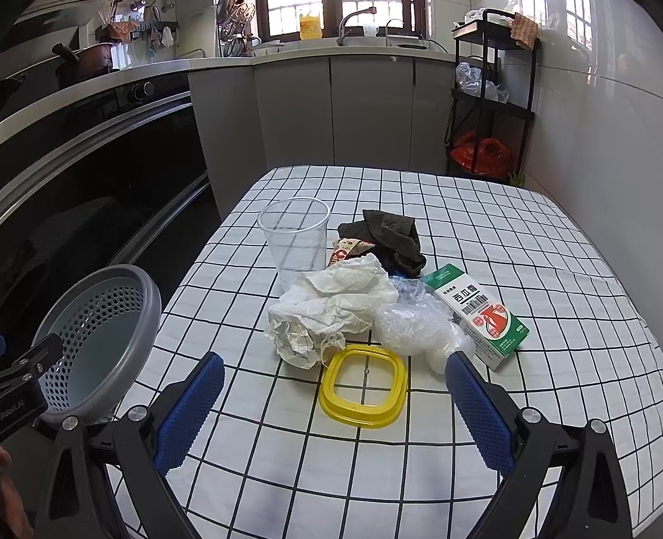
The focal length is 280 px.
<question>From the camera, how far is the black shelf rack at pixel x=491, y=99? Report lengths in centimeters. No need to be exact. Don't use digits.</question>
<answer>sixty-six centimetres</answer>
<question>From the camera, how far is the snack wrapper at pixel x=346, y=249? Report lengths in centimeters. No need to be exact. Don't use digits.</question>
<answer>twenty-seven centimetres</answer>
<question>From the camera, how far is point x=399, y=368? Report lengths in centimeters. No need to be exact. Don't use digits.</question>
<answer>twenty-one centimetres</answer>
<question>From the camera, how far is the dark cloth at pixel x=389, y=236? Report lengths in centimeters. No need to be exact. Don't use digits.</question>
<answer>twenty-nine centimetres</answer>
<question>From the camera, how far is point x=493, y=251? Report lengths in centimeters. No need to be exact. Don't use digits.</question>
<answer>thirty-five centimetres</answer>
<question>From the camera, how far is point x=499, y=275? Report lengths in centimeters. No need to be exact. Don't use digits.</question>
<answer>thirty-one centimetres</answer>
